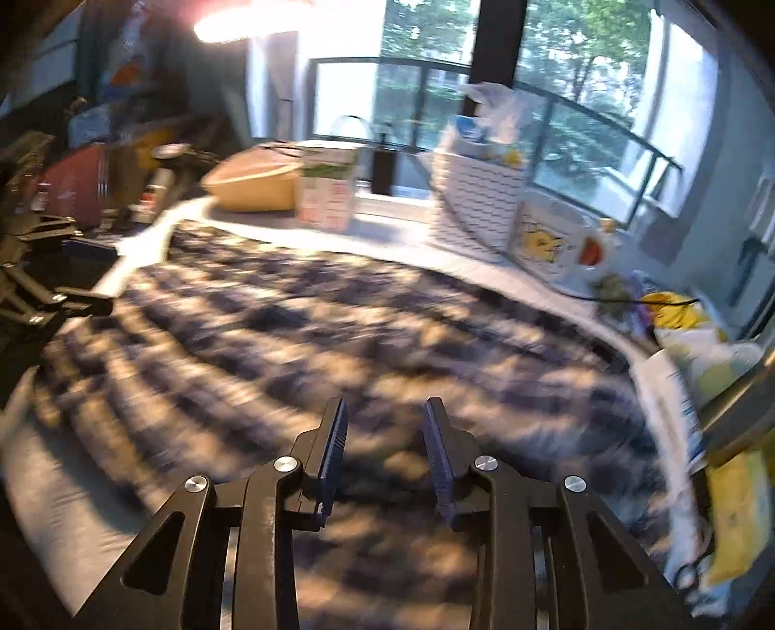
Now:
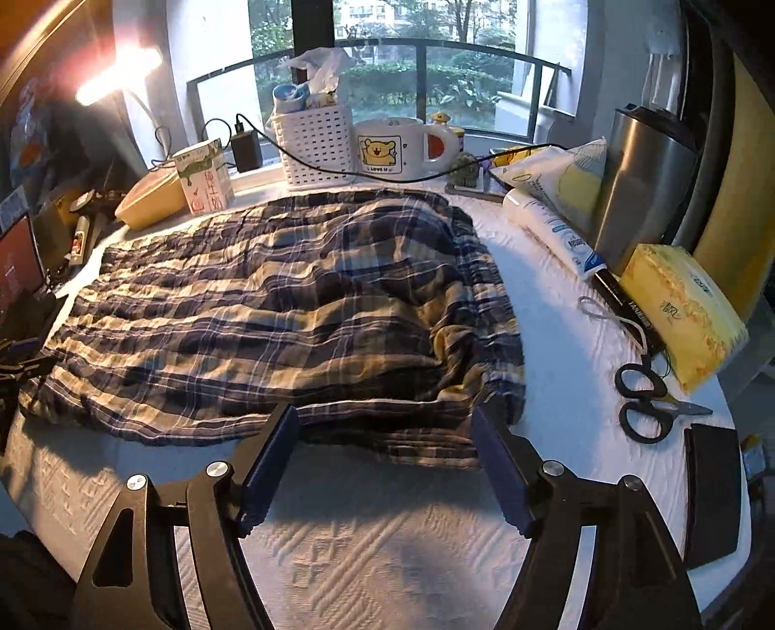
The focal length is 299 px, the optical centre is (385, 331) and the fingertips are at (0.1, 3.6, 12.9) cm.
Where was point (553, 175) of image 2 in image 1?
[708, 362]
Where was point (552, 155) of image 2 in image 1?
[714, 341]
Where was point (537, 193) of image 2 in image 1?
[683, 365]
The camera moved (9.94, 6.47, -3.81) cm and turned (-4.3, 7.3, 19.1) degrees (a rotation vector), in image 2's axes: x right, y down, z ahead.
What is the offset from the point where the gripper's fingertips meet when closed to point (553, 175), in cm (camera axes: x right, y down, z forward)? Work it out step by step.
Same point in image 1: (708, 362)
Lens distortion: too large to triangulate
Estimated depth ≈ 20.8 cm
Right of the camera ≈ 14.9 cm
Down from the camera ≈ -13.9 cm
Offset = (right, down, depth) − fingertips = (14.9, -13.9, 20.8) − (0.1, 3.6, 12.9) = (14.8, -17.5, 7.9) cm
Would closing now pinch that exact spot? no
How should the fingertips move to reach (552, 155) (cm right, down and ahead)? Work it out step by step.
Same point in image 1: (714, 341)
Lens distortion: too large to triangulate
Estimated depth ≈ 20.1 cm
Right of the camera ≈ 14.9 cm
Down from the camera ≈ -15.7 cm
Offset = (right, down, depth) − fingertips = (14.9, -15.7, 20.1) − (0.1, 3.6, 12.9) = (14.8, -19.3, 7.2) cm
Would closing now pinch that exact spot? no
